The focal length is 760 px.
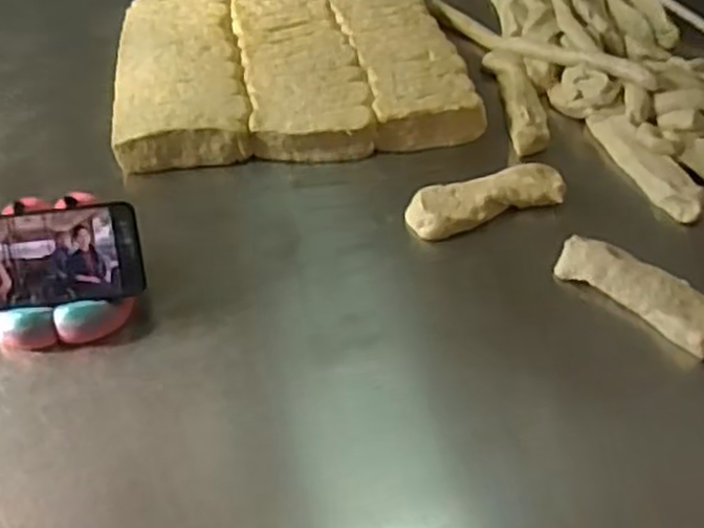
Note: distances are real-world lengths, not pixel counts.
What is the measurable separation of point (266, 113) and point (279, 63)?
0.252 ft

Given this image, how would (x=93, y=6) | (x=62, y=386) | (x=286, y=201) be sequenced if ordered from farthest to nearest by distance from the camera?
(x=93, y=6) > (x=286, y=201) > (x=62, y=386)

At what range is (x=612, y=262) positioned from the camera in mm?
622

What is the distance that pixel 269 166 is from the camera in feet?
2.473

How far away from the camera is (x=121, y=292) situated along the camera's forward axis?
0.606 m

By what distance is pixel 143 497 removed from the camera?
52.7 centimetres

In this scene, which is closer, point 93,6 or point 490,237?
point 490,237

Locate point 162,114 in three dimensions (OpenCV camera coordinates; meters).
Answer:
(-0.185, -0.147, 0.730)

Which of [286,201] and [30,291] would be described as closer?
[30,291]

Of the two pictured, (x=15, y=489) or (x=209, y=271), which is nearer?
(x=15, y=489)

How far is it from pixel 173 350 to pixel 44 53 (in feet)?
1.573

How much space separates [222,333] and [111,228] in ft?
0.394

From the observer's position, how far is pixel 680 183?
26.76 inches

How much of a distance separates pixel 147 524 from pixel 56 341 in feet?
0.564

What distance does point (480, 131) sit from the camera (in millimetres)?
758

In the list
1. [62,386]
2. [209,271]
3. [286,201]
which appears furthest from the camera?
[286,201]

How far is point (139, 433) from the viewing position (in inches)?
21.96

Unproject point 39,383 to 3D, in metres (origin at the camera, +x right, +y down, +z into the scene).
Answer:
(-0.241, 0.092, 0.588)

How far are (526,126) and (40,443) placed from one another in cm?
50.9

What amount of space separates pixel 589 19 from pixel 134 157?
52.1 centimetres

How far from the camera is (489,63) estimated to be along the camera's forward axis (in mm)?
816

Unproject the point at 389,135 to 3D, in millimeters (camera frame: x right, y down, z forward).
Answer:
(37, -127, 741)

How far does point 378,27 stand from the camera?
817mm
